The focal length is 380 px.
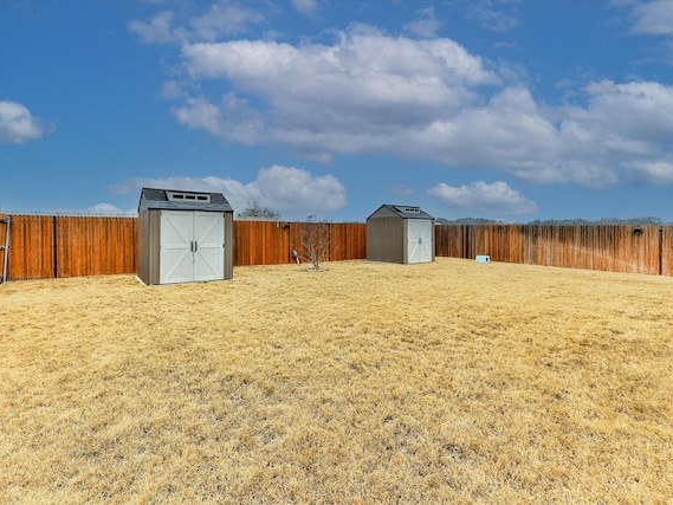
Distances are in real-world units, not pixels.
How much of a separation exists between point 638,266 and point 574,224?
9.19 feet

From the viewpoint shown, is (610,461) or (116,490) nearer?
(116,490)

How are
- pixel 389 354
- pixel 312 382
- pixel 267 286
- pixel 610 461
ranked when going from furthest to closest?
pixel 267 286
pixel 389 354
pixel 312 382
pixel 610 461

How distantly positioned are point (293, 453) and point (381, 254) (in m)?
14.7

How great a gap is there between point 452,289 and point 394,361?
5234mm

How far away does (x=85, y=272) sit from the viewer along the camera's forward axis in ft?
38.3

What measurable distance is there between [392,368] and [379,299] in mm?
3712

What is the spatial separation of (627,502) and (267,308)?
19.0 feet

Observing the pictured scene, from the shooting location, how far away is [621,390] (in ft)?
12.9

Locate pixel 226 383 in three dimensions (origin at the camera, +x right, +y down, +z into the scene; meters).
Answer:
(-1.14, 1.36, 3.89)

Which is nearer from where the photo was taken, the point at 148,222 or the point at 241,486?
the point at 241,486

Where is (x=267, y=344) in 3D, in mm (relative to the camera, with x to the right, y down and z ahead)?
(-930, 1248, 5106)

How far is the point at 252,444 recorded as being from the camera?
112 inches

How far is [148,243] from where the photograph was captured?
33.2ft

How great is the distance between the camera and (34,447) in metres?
2.75

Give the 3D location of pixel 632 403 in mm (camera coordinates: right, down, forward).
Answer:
(2783, 1428, 3667)

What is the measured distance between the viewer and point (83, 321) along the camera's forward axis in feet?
20.3

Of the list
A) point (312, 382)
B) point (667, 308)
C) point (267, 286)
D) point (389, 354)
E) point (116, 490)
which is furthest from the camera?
point (267, 286)

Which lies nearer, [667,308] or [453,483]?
[453,483]

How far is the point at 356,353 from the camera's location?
4.78 metres

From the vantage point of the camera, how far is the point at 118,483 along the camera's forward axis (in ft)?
7.83

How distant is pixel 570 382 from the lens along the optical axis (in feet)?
13.4

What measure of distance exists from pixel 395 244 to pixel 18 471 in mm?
14897
